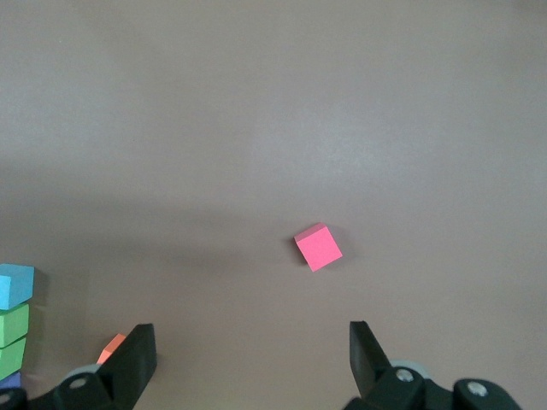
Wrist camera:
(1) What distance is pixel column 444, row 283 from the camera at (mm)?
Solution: 638 millimeters
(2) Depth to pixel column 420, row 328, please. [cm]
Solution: 64.8 centimeters
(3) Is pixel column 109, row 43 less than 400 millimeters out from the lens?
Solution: no
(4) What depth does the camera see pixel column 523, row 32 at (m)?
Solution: 0.586 meters
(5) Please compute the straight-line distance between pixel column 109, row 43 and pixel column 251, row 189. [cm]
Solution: 36.5 centimeters
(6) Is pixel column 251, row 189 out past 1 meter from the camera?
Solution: no
